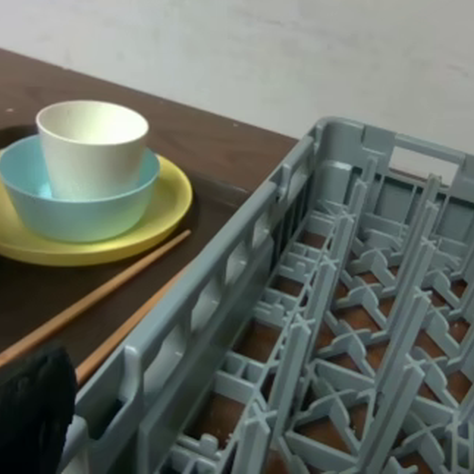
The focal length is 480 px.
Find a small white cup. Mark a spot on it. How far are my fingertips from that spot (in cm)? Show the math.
Where the fingertips would meet: at (298, 382), depth ≈ 9.5 cm
Small white cup: at (93, 131), depth ≈ 36.9 cm
Forward = object depth − fingertip depth = 36.9 − 9.5 = 27.4 cm
Right of the fingertips ≈ -16.0 cm
Down from the fingertips ≈ -9.4 cm
Distance = √(forward² + right² + down²) = √(27.4² + (-16.0)² + (-9.4)²) = 33.1 cm
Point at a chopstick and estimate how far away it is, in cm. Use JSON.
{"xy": [44, 332], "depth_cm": 28.7}
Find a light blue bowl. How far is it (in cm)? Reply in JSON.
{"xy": [74, 222], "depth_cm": 34.5}
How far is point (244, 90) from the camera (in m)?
0.629
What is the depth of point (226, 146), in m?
0.577
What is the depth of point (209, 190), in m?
0.470
